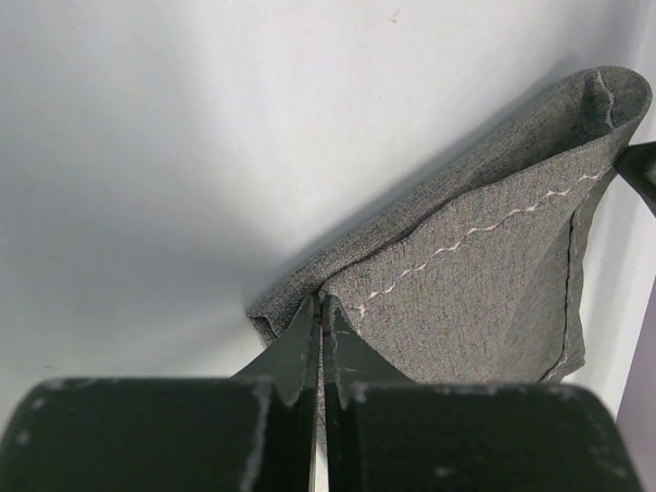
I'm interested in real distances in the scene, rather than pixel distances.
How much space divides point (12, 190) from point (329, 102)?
93mm

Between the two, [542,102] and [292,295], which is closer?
[292,295]

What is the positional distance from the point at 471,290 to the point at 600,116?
126 mm

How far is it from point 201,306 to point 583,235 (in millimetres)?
279

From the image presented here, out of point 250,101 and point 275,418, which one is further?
point 250,101

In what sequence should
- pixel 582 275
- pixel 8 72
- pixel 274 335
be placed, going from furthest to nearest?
pixel 582 275 > pixel 274 335 > pixel 8 72

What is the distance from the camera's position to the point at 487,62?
193 mm

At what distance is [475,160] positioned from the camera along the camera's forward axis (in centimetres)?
19.7

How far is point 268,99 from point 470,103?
4.19 inches

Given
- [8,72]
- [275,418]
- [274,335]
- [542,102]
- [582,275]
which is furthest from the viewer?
[582,275]

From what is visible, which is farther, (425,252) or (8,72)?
(425,252)

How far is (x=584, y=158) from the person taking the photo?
22.2 centimetres

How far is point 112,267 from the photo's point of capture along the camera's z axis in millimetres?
112

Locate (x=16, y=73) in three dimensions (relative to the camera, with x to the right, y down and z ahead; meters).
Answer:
(-0.065, -0.036, 0.089)

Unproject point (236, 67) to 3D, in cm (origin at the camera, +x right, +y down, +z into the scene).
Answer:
(-2.6, -5.0, 12.0)

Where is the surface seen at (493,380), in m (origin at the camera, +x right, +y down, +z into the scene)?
(0.106, 0.086, 0.272)

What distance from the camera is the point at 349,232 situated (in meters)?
0.164

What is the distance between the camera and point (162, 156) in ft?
0.372

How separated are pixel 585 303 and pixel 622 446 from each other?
0.397m

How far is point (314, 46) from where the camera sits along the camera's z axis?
13.4 cm

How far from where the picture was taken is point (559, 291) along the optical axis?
0.309 meters

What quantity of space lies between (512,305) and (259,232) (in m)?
0.180

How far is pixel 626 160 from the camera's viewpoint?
0.749ft
